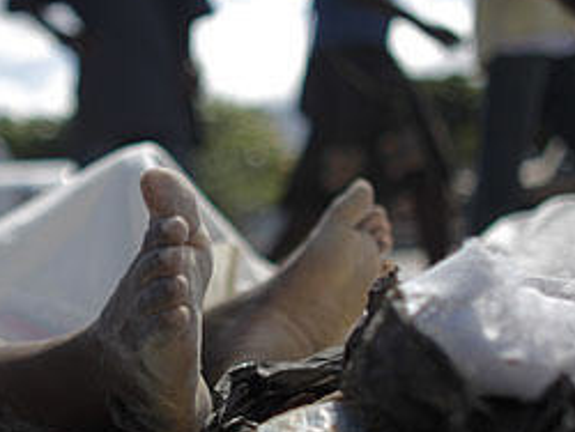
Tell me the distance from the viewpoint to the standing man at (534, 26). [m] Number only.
3.27
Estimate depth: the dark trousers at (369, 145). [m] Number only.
3.64
